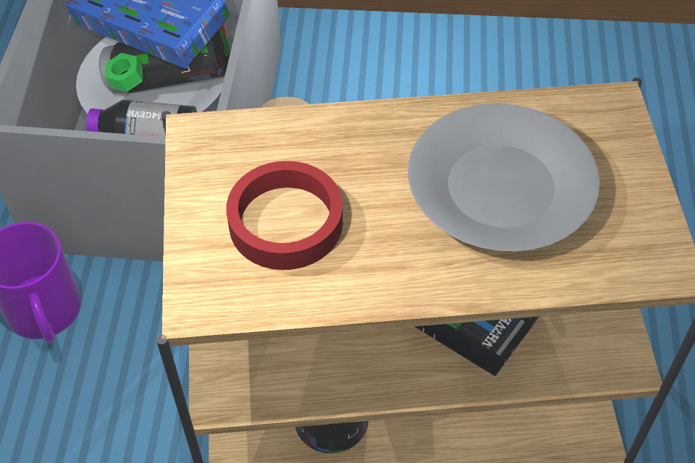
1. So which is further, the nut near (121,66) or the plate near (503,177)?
nut
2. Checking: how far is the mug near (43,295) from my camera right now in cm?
114.7
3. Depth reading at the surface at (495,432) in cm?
111.9
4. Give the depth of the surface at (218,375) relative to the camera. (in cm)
98.1
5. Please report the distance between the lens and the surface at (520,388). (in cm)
97.0
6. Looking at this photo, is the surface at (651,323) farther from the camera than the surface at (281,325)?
yep
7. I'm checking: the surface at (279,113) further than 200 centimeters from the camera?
nope
